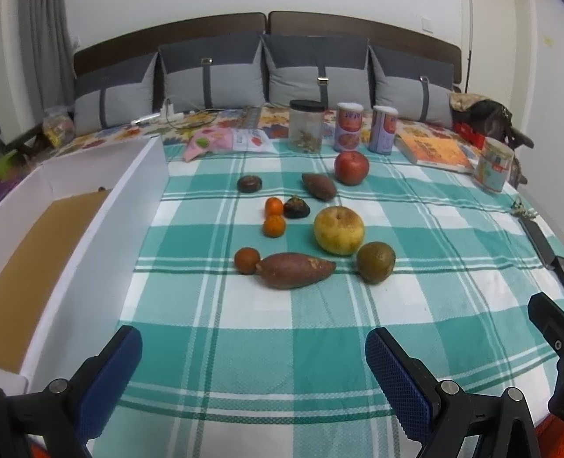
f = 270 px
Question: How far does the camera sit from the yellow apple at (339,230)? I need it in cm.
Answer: 32.5 centimeters

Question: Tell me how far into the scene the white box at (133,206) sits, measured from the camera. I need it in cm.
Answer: 32.9 centimeters

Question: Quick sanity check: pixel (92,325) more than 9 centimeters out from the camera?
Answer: yes

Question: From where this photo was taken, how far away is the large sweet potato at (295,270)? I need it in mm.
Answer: 290 millimeters

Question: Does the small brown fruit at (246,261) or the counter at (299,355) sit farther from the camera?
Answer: the small brown fruit

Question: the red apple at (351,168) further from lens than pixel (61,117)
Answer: no

